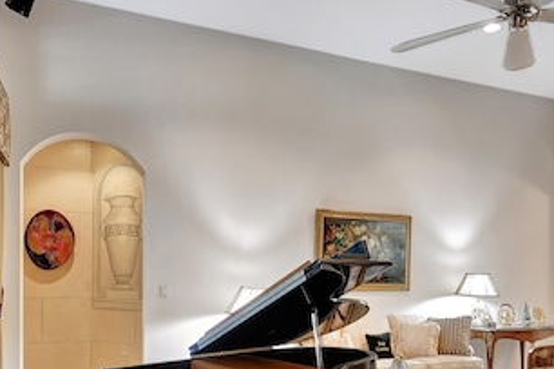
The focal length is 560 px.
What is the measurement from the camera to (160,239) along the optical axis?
5269mm

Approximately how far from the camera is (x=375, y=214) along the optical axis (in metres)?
6.10

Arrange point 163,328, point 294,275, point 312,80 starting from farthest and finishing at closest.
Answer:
point 312,80, point 163,328, point 294,275

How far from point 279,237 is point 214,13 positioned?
215 cm

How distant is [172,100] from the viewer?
5.51 meters

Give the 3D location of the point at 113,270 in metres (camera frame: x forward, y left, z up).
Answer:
(6.69, 1.89, -1.04)

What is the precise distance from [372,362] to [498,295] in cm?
469

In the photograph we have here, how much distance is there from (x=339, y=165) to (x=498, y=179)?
226 centimetres

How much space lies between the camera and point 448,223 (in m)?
6.50

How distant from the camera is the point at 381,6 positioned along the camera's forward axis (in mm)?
5000

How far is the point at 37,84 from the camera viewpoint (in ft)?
16.9

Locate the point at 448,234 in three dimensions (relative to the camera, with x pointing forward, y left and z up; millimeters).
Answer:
(6481, -2068, -604)

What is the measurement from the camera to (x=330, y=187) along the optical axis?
599 centimetres

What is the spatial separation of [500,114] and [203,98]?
3.78m

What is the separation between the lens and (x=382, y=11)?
510cm

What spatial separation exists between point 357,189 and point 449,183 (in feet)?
4.23

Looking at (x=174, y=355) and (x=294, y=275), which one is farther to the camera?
(x=174, y=355)

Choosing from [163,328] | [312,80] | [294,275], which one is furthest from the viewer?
[312,80]

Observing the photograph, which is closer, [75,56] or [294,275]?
[294,275]

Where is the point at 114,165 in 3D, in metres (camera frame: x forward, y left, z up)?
(6.82, 1.84, 0.18)

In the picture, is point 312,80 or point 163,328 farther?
point 312,80

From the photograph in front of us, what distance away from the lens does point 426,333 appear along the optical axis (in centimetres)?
553

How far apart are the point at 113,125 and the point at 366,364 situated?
3632 millimetres
